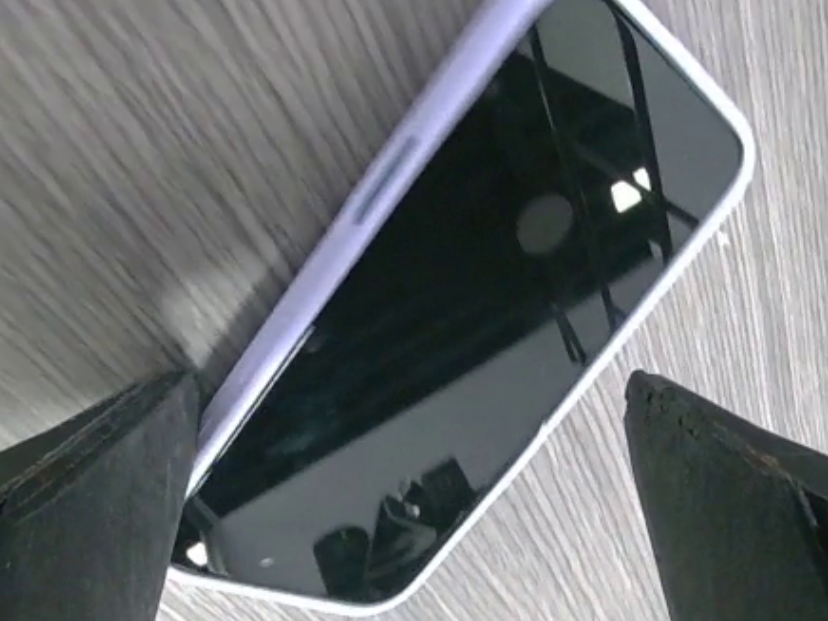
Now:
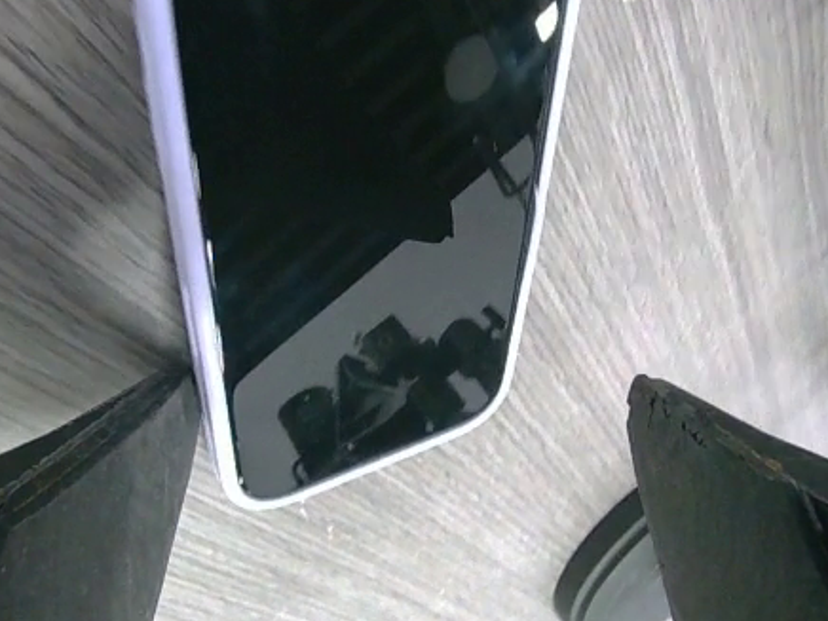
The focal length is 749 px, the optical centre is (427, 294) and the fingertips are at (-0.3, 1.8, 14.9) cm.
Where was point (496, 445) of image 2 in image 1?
[551, 605]
